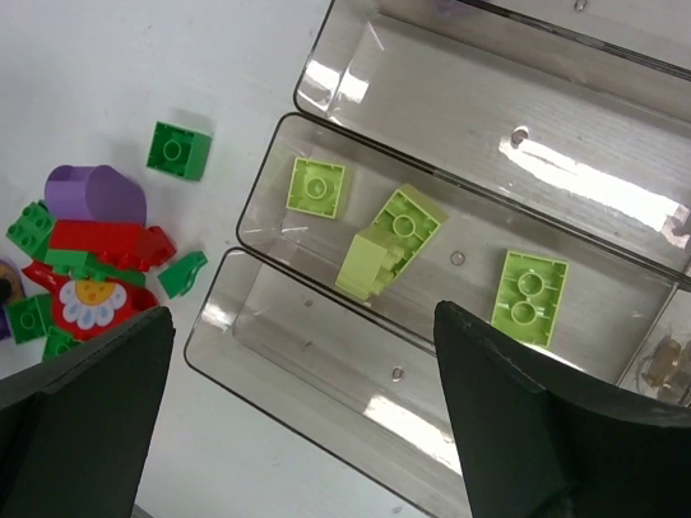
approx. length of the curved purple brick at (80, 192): 64 mm
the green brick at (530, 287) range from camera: 270 mm
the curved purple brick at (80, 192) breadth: 35 mm
